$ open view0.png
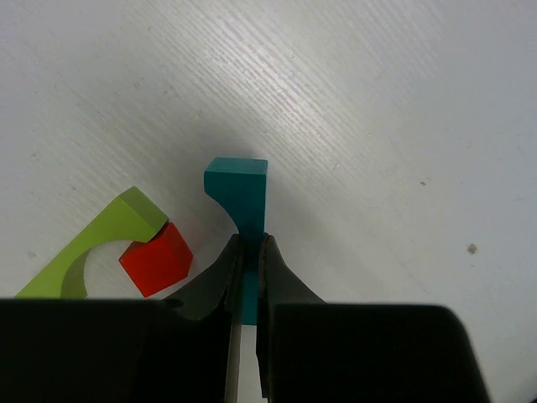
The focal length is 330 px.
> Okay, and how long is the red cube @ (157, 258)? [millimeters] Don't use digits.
thirty-four millimetres
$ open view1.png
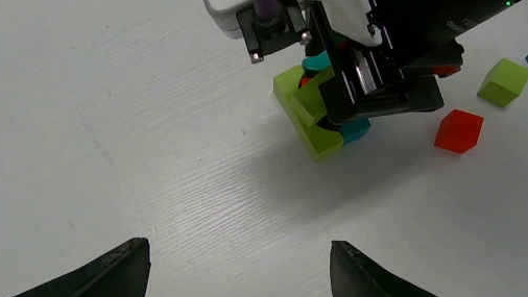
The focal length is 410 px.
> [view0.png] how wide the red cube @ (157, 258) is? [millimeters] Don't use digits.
twenty-four millimetres
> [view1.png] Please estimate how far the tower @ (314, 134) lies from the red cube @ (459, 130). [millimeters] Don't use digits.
one hundred fourteen millimetres
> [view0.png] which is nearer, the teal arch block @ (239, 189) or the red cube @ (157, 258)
the teal arch block
